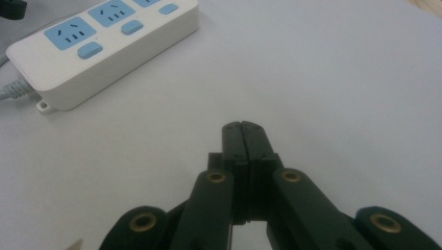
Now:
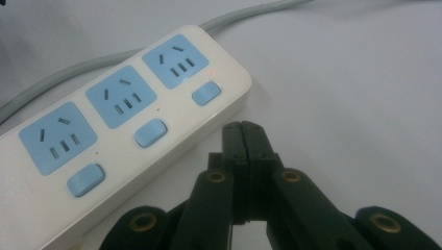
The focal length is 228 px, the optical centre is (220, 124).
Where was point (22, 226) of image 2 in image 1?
[48, 74]
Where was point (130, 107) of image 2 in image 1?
[118, 17]
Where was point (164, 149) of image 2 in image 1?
[140, 35]
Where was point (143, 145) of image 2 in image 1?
[126, 32]
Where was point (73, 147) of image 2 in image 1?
[80, 36]
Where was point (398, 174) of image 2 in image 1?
[308, 57]
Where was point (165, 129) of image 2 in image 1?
[140, 25]
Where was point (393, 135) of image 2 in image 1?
[304, 38]
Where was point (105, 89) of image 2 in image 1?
[101, 9]
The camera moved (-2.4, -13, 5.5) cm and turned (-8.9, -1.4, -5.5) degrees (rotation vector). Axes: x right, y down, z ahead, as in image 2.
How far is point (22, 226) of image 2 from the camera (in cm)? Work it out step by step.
Same point in image 1: (48, 74)
Lens distortion: small
Without the rotation = (48, 74) rotated by (8.9, 1.4, 5.5) degrees = (55, 20)
Shift in y = 20 - 226 = -206 px
Pixels from centre = 20 - 124 = -104 px
Depth = (focal length * move down - pixels from centre * move ahead) / shift = (228 * (-13) - (-104) * 5.5) / (-206) = (-2964 - (-572)) / (-206) = -2392 / (-206) = 11.6 cm
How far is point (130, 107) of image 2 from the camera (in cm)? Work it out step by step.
Same point in image 1: (118, 17)
Lens distortion: small
Without the rotation = (118, 17) rotated by (8.9, 1.4, 5.5) degrees = (129, -39)
Shift in y = -39 - 107 = -146 px
Pixels from centre = -39 - 124 = -163 px
Depth = (focal length * move down - pixels from centre * move ahead) / shift = (228 * (-13) - (-163) * 5.5) / (-146) = (-2964 - (-896.5)) / (-146) = -2067.5 / (-146) = 14.2 cm
